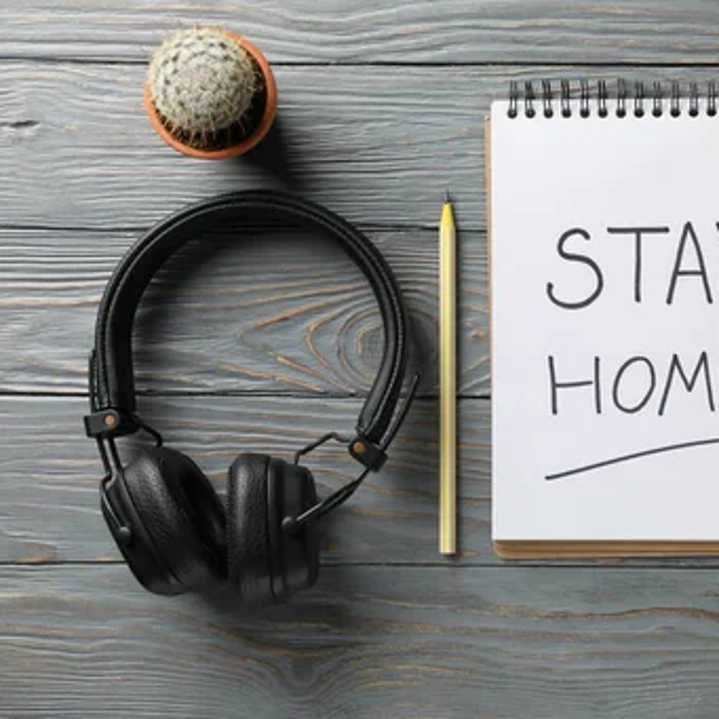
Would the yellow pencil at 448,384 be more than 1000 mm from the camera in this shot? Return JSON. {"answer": false}
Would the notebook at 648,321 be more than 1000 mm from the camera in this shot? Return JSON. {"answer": false}
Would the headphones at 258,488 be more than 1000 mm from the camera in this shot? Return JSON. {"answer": false}
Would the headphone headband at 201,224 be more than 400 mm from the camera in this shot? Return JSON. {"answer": true}
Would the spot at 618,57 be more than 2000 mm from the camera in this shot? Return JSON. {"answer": false}
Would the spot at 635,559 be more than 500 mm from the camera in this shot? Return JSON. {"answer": true}
